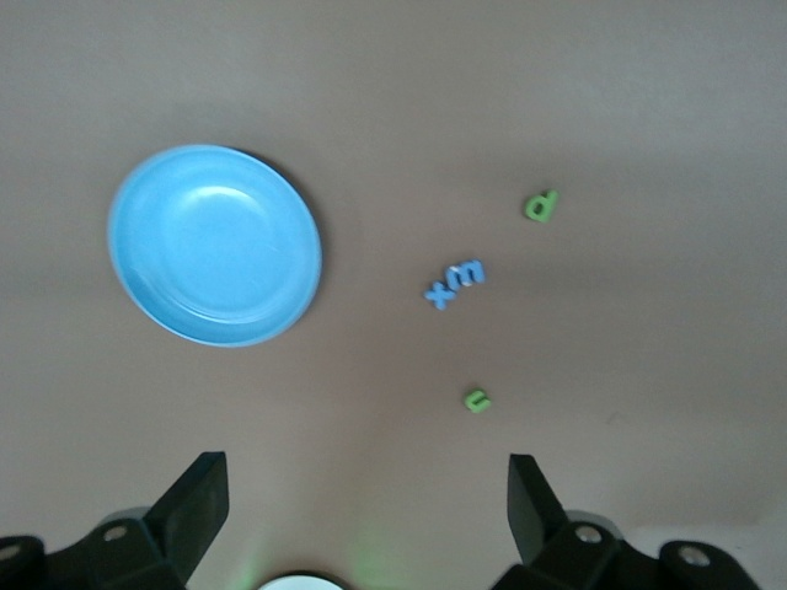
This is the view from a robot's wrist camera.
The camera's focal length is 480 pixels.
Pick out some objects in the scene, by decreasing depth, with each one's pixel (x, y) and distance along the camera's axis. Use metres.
- small green letter: [477, 401]; 0.556 m
- blue plus sign: [439, 294]; 0.504 m
- blue letter m: [466, 273]; 0.497 m
- small green letter: [540, 207]; 0.479 m
- blue plate: [210, 242]; 0.476 m

